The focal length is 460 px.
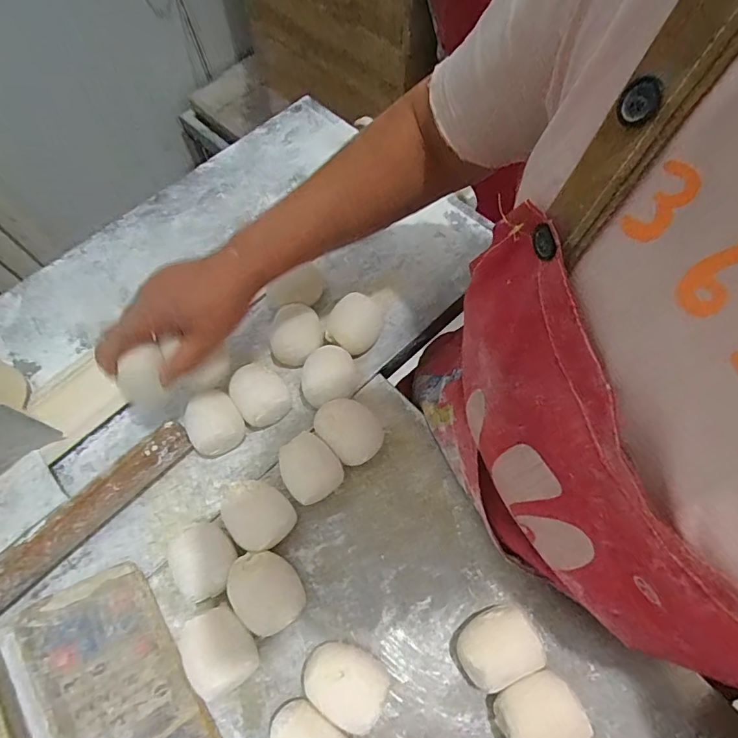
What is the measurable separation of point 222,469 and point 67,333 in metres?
0.266

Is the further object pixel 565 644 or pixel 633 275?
pixel 565 644

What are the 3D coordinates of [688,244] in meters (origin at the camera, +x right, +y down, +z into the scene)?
(0.137, -0.053, 0.197)

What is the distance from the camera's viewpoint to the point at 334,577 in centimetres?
41.4

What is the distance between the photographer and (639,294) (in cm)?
21.5

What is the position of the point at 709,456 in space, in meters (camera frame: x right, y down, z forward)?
(0.152, 0.039, 0.206)

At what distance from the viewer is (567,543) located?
1.025 feet

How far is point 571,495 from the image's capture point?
29.0cm

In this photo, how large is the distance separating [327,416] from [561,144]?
0.297 m

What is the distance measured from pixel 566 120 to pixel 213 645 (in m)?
0.428

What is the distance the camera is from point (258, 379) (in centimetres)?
46.2

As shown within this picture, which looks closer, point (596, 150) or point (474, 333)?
point (596, 150)

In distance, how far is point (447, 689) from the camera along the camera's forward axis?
380 mm

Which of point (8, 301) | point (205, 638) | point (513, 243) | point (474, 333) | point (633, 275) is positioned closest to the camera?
point (633, 275)

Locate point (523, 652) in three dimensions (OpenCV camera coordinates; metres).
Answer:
(0.119, 0.219, 0.355)

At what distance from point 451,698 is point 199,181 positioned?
638 mm

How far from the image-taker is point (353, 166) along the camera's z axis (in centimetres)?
38.9

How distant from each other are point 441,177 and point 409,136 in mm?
45

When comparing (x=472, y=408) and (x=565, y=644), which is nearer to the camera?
(x=472, y=408)

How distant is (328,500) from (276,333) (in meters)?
0.176

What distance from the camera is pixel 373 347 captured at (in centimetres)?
50.0

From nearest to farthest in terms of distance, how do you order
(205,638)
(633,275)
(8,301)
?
(633,275)
(205,638)
(8,301)

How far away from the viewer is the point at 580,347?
0.238 meters
